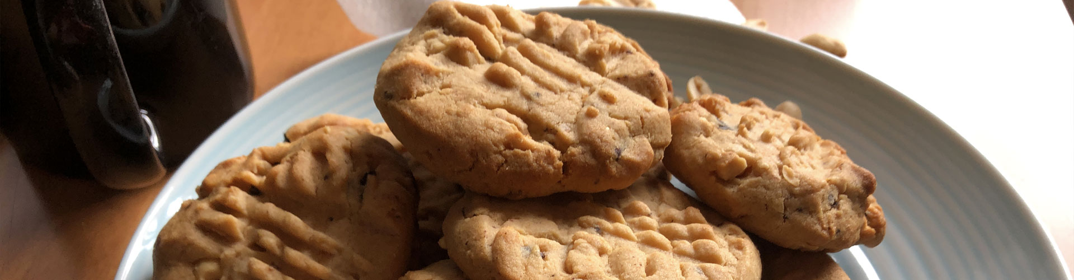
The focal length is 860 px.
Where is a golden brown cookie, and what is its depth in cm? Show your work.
Pixel: (773, 175)
Endpoints: (672, 121), (883, 233)
Size in pixels = sqrt((883 - 672)^2 + (233 - 121)^2) = 239 px
Physical size: about 5.7 cm
Depth = focal length * physical size / size in pixels = 860 * 5.7 / 239 = 20.5 cm
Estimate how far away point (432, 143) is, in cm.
18.5
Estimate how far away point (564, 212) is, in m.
0.195
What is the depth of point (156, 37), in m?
0.236
